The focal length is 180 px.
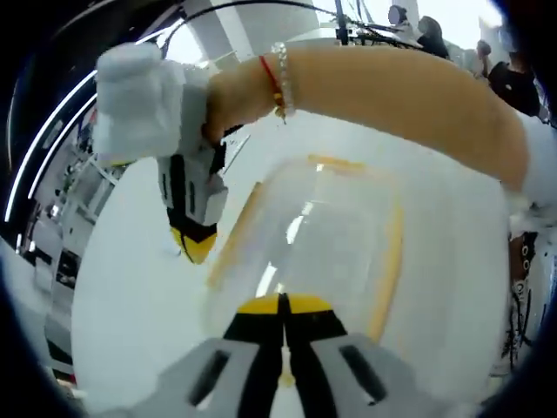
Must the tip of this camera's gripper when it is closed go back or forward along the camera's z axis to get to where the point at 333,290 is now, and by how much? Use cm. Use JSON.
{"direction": "forward", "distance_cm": 6.3}

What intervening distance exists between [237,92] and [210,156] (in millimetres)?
47

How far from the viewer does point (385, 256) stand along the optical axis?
0.189 meters

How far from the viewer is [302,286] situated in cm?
19.9

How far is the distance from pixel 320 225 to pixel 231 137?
311 millimetres

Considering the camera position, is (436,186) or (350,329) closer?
(350,329)

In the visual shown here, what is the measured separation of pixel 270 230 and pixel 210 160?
0.502 ft

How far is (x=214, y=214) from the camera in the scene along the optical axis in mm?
137

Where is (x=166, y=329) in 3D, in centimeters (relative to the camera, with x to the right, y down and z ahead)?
(-18.4, 19.0, 20.0)

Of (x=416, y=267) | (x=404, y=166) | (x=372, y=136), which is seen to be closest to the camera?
(x=416, y=267)

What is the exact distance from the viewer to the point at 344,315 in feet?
0.554

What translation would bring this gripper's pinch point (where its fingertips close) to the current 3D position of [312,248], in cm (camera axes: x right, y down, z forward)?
(4.0, -0.2, 9.6)

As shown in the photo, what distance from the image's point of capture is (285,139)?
13.52 inches

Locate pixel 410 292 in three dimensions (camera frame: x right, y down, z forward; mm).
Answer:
(148, 95, 158)

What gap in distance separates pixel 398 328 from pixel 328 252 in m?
0.131

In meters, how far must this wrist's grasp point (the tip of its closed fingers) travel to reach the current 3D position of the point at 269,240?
0.118

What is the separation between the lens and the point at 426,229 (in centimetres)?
18.7

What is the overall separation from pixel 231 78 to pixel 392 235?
0.766 ft

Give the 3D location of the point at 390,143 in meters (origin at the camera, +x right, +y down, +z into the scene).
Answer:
(0.195, -0.120, 0.275)

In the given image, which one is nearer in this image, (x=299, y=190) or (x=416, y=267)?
(x=416, y=267)

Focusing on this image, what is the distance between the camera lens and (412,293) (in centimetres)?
15.5

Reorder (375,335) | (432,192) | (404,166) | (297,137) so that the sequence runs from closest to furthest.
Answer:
(375,335), (432,192), (404,166), (297,137)

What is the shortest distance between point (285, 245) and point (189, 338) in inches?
7.85

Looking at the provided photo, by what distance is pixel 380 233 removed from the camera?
0.205 meters

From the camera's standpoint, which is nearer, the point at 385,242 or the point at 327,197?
the point at 385,242

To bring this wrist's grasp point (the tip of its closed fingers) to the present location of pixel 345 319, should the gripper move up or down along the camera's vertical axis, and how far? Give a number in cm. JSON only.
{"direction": "down", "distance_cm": 6.9}

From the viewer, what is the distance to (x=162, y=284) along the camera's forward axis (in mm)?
245
